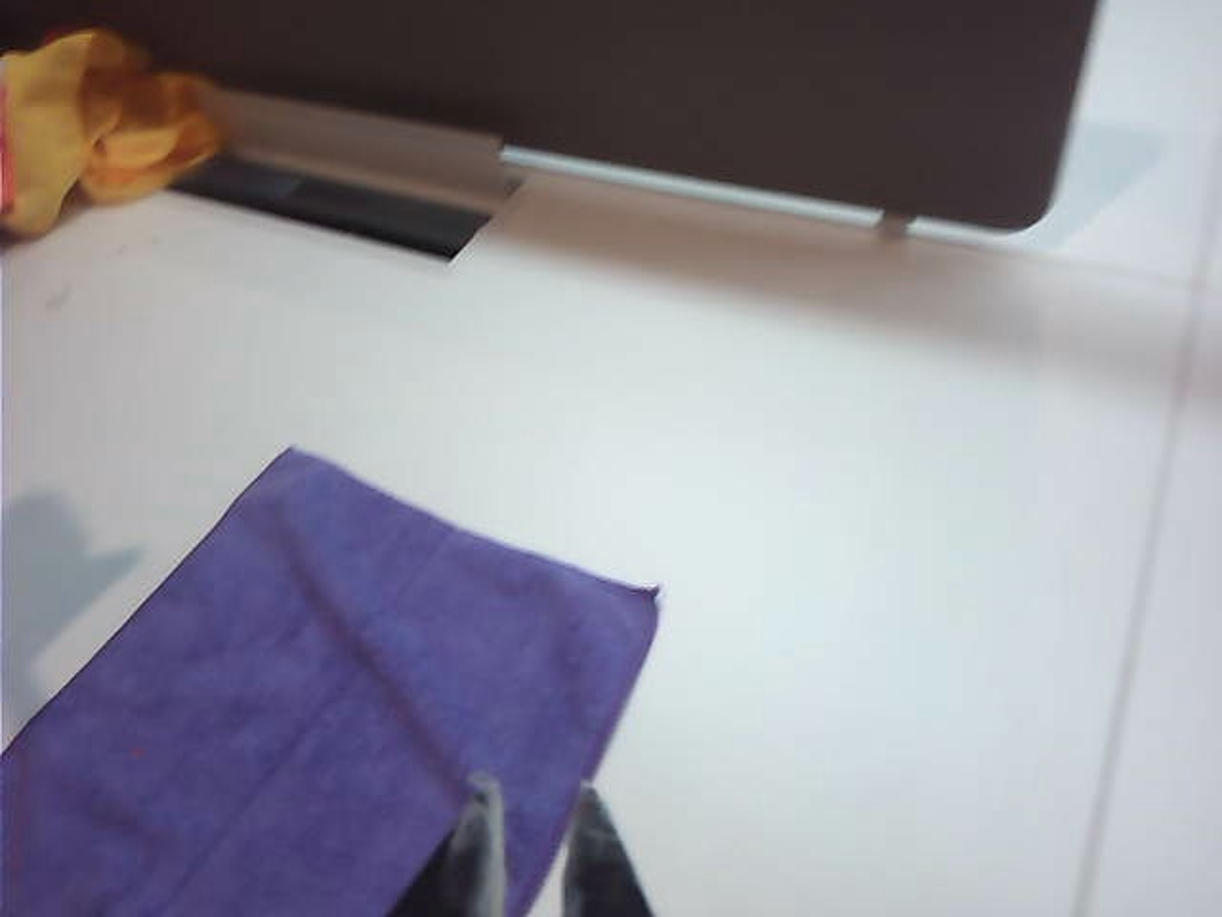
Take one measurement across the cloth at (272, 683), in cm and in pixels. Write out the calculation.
Real span ≈ 31.9 cm
Endpoints: (67, 683), (634, 683)
Span in pixels = 634 - 67 = 567 px
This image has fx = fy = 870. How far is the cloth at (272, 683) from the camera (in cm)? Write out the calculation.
Distance = focal length * real span / span in pixels = 870 * 31.9 / 567 = 48.9 cm
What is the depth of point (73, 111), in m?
0.809
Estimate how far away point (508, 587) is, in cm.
49.5
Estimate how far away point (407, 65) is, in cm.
72.9
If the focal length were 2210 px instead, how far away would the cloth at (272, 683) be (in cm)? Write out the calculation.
Distance = focal length * real span / span in pixels = 2210 * 31.9 / 567 = 124.3 cm
